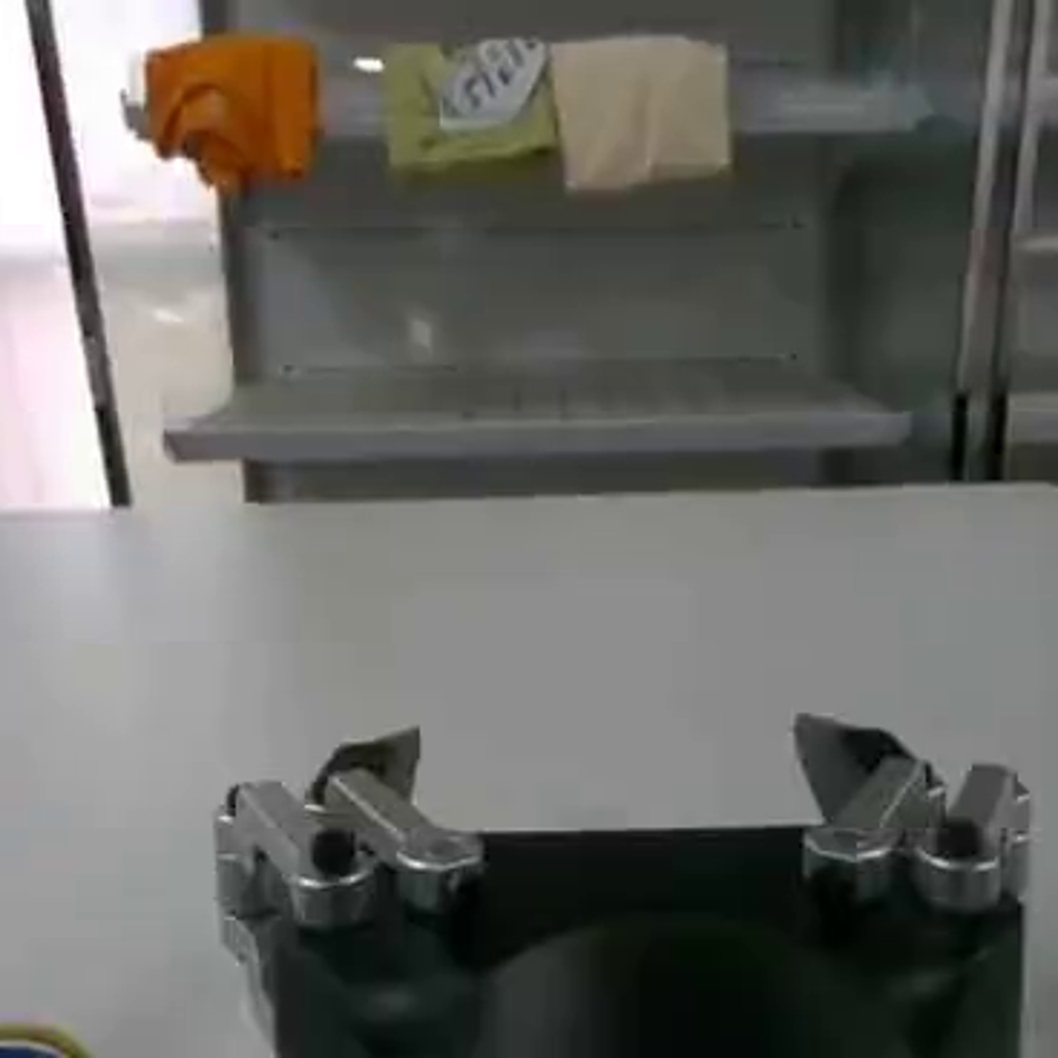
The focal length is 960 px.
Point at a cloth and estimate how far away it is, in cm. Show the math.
Position in the image: (642, 87)
Edges: (558, 119), (727, 104)
Span in the image = √((727 - 558)² + (119 - 104)²) = 170 px
Physical span ≈ 18.8 cm
Depth = focal length · physical span / span in the image = 960 · 18.8 / 170 = 106.2 cm
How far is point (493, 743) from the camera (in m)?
0.329
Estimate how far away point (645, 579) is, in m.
0.480
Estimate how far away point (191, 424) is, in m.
1.163
